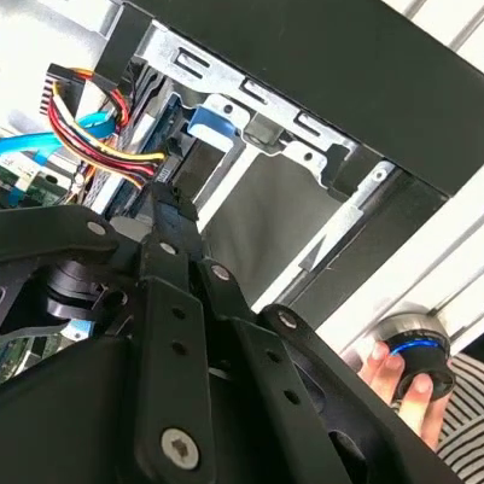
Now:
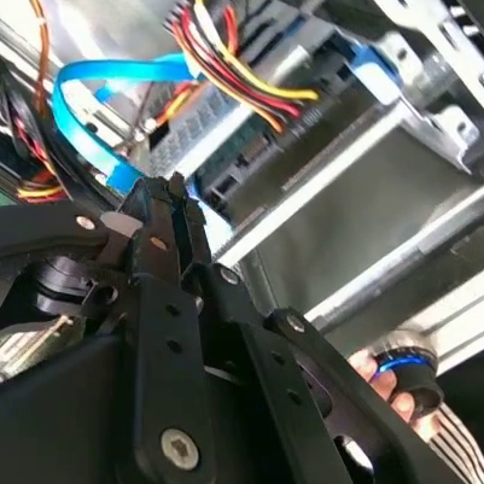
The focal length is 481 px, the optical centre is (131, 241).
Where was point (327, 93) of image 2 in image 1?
[173, 153]
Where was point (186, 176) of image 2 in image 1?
hidden
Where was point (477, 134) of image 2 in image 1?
[325, 160]
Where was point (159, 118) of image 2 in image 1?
[86, 174]
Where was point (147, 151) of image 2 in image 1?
[82, 200]
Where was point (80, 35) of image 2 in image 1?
[22, 102]
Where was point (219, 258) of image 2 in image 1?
hidden
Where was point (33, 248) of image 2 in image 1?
on the gripper
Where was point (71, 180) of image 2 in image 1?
hidden
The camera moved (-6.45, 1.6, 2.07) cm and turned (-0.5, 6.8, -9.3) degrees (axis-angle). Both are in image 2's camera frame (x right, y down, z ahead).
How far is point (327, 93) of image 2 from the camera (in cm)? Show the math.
Same point in image 1: (173, 153)
Lens distortion: small
Corrected for the turn = (173, 153) rotated by (0.5, -6.8, 9.3) degrees = (130, 152)
Parallax in x = 130 − 327 = -197 px
Pixels from centre = 130 − 131 = -1 px
Depth = (focal length × move right − pixels from centre × move ahead) / parallax = (481 × (-6.45) − (-1) × 2.07) / (-197) = (-3102.45 − (-2.07)) / (-197) = -3100.38 / (-197) = 15.7 cm
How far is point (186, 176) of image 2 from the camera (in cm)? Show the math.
Same point in image 1: hidden, so can't triangulate
Estimated depth ≈ 18.6 cm
